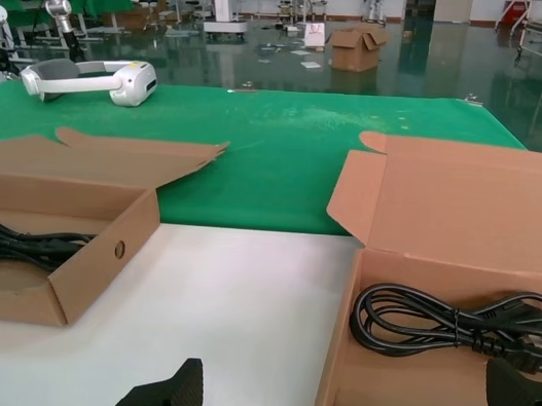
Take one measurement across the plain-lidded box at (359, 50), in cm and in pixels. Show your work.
True span ≈ 49.3 cm
Opposite edges: (356, 26), (363, 70)
Span in the image = √((363 - 356)² + (70 - 26)²) = 45 px
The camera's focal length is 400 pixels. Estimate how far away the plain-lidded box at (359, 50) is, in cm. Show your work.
Depth = focal length · true span / span in the image = 400 · 49.3 / 45 = 438.2 cm
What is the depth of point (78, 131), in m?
0.75
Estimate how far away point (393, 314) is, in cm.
35.1
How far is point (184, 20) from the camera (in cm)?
672.3
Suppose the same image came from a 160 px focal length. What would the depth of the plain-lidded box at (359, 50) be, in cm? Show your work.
Depth = focal length · true span / span in the image = 160 · 49.3 / 45 = 175.3 cm
